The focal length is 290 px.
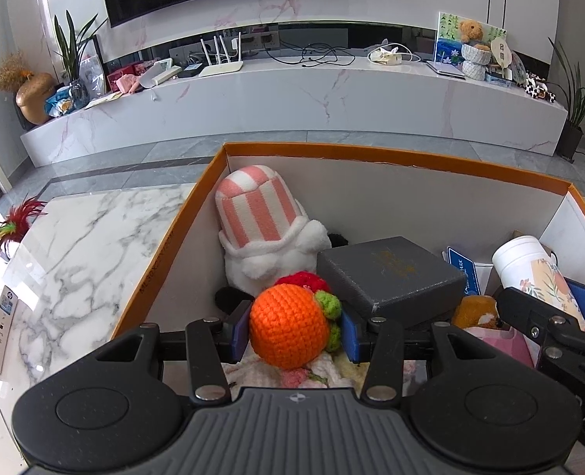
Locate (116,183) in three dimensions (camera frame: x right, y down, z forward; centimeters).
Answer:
(-80.2, -24.5, 113.7)

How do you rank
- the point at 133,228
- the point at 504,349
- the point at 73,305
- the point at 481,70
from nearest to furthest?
the point at 504,349 → the point at 73,305 → the point at 133,228 → the point at 481,70

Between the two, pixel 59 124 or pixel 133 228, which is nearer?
pixel 133 228

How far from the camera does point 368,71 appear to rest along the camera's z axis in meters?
1.003

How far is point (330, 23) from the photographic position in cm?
108.5

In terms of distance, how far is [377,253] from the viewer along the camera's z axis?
174mm

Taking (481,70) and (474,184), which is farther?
(481,70)

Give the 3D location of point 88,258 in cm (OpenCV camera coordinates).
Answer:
(-24.5, 2.4, 28.9)

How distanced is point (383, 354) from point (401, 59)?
4.583ft

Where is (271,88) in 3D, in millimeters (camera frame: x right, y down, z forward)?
(-90, -619, 1099)

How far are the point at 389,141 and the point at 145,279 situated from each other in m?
1.209

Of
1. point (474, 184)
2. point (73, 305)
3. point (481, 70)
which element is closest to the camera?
point (474, 184)

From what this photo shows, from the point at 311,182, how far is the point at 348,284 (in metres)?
0.087

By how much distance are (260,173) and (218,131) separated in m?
1.225

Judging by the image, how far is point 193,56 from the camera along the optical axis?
1168 mm

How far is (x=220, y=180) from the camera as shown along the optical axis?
0.201 m

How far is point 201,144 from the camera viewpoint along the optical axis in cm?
124.2

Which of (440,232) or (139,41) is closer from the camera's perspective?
(440,232)

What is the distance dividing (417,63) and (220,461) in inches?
56.76

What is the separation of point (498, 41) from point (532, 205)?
4.588 ft

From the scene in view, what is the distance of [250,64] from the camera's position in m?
1.111

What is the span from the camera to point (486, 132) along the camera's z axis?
1.093m

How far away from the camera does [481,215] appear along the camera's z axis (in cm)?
19.7
